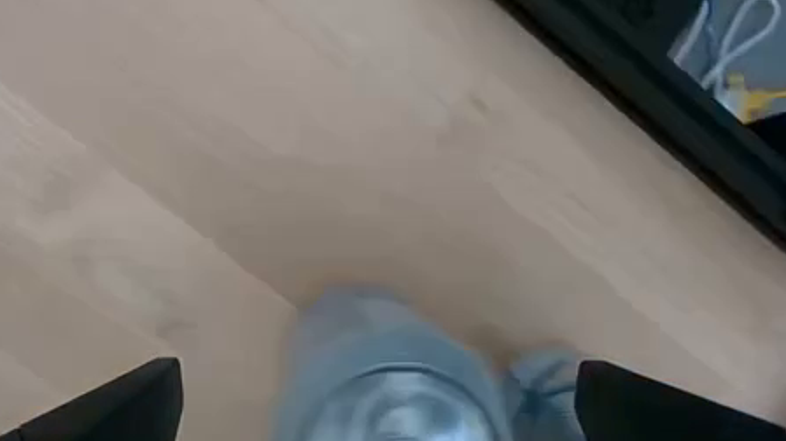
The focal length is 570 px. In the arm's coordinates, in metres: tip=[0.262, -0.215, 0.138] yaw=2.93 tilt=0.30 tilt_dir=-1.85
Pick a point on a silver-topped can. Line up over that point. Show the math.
Silver-topped can: at (391, 436)
Spot straight below the gripper: (364, 343)
Gap right in the picture ≈ 0.007 m
Gap up in the picture ≈ -0.021 m
Picture right, in the arm's axes = (cos(yaw), sin(yaw)) = (cos(2.93), sin(2.93)) = (-0.978, 0.210)
Picture up, in the arm's axes = (-sin(yaw), cos(yaw)) = (-0.210, -0.978)
Move = gap right × picture right + gap up × picture up = 0.007 × (-0.978, 0.210) + (-0.021) × (-0.210, -0.978) = (-0.002, 0.022) m
New position = tip + move = (0.262, -0.215) + (-0.002, 0.022) = (0.260, -0.193) m
Distance to move = √((-0.002)² + 0.022²) = 0.022 m
Lined up to begin with (within 0.02 m)? 0.022 ≥ 0.02, so no
